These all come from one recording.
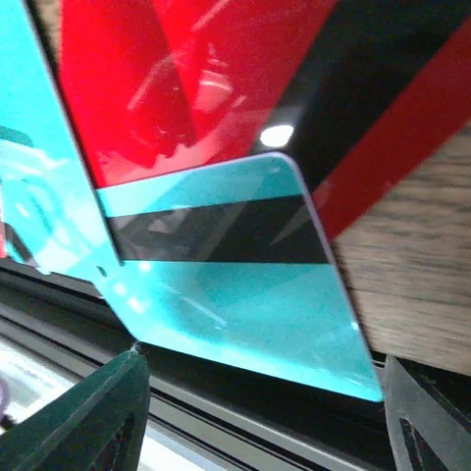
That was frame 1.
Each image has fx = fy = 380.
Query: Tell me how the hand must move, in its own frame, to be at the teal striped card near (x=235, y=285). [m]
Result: 0.007 to the left, 0.030 up and 0.007 back
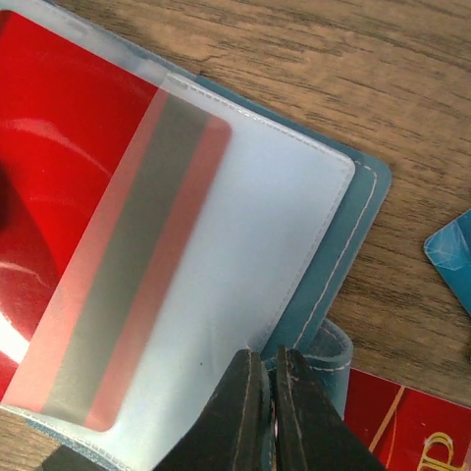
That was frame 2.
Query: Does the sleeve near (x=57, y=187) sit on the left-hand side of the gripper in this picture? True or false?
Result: True.
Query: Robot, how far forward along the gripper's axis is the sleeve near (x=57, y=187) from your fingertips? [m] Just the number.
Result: 0.014
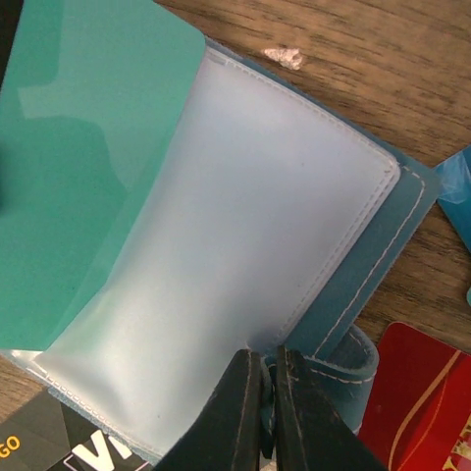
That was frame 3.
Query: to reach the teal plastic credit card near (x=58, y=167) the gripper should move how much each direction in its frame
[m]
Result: 0.044 to the left, 0.051 up and 0.006 forward
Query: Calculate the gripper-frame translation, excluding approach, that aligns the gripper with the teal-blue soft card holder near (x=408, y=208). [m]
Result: 0.032 to the right and 0.040 up
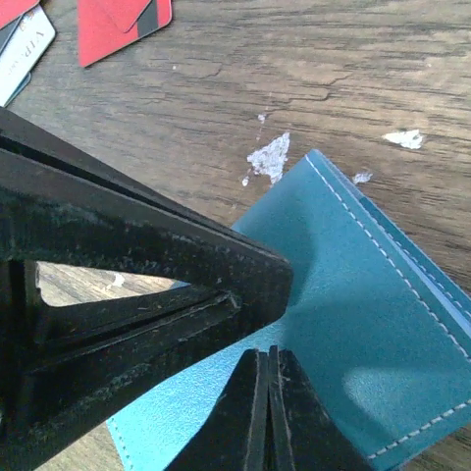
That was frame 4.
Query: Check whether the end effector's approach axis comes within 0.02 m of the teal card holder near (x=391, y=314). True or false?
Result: False.
